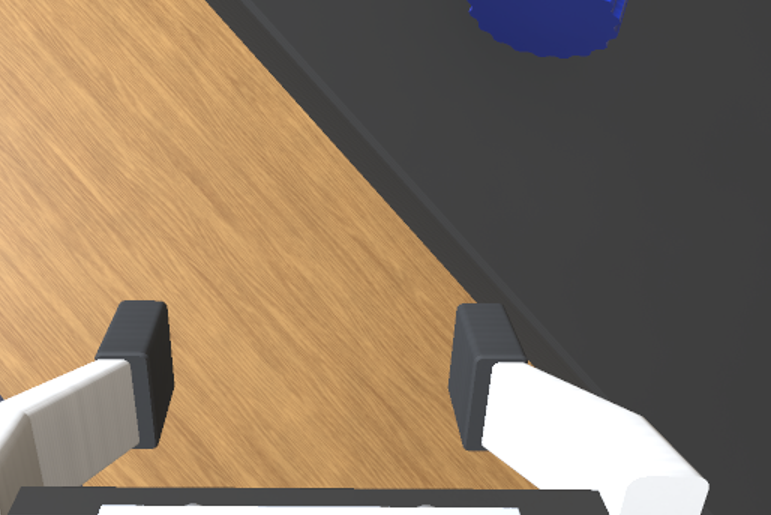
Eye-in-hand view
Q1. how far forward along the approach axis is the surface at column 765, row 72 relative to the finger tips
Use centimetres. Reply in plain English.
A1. The gripper's remaining advance to be level with the surface at column 765, row 72 is 13.3 centimetres.

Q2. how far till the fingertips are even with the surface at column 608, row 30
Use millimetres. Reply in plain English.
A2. Along where the gripper points, the separation between its tips and the surface at column 608, row 30 is 85 millimetres.

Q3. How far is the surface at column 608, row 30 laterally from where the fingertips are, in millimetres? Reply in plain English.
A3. The lateral move that lines the hand up with the surface at column 608, row 30 is 92 millimetres right.

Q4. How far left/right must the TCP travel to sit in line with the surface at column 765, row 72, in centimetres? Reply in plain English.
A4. Relative to the jaws, the side-to-side position of the surface at column 765, row 72 is 17.7 centimetres right.

